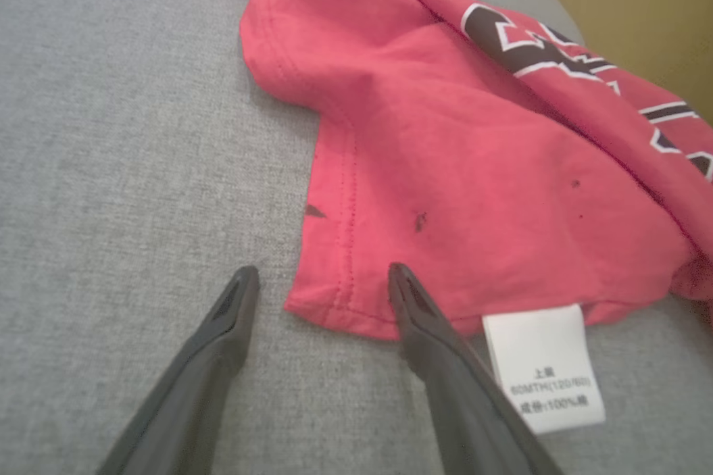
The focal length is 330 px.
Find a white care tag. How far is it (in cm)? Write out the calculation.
Location: (541, 366)
Opposite edges: (530, 311), (558, 430)
Span in pixels = √((558 - 530)² + (430 - 311)²) = 122 px
True span ≈ 3.2 cm
Distance = focal length · true span / span in pixels = 330 · 3.2 / 122 = 8.7 cm
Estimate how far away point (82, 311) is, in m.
0.083
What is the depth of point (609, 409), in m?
0.105
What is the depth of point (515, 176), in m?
0.108
